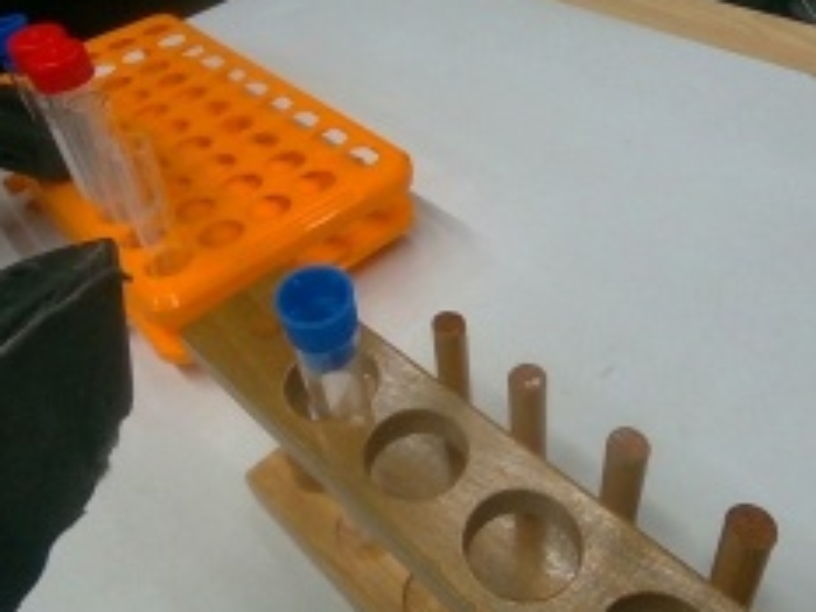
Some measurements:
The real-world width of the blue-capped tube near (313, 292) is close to 0.013 m.
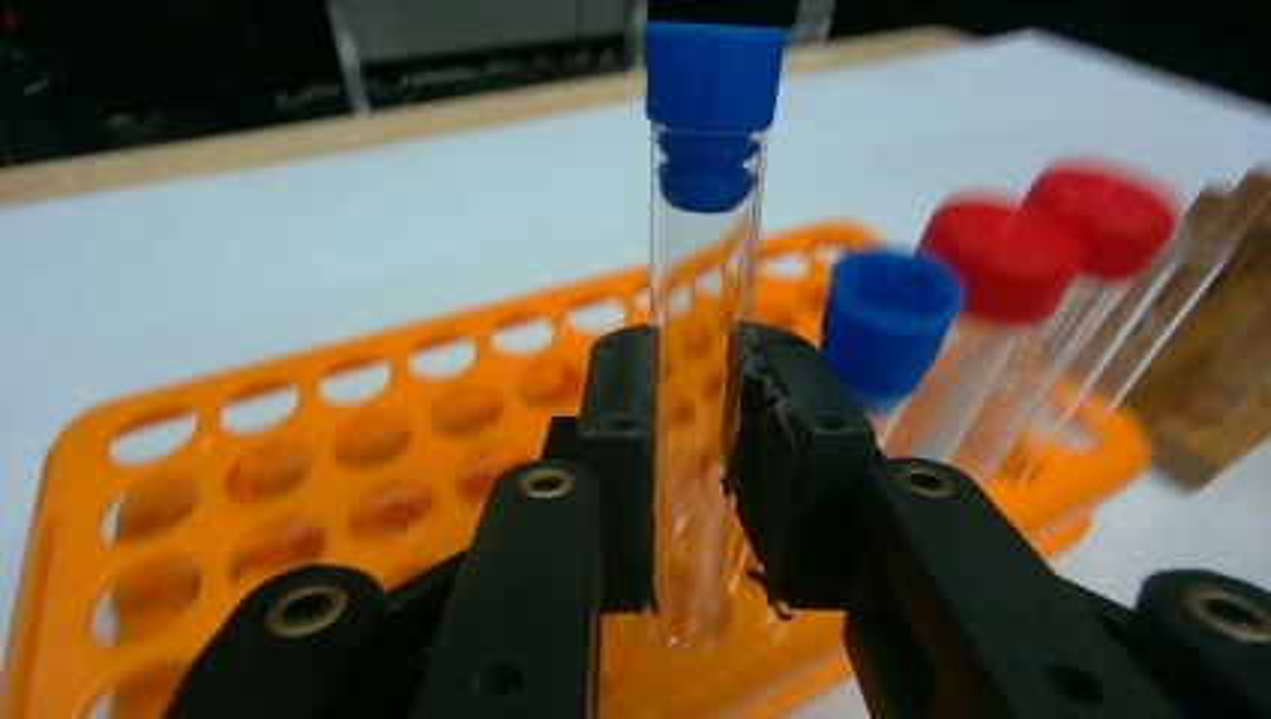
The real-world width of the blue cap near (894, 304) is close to 0.015 m.
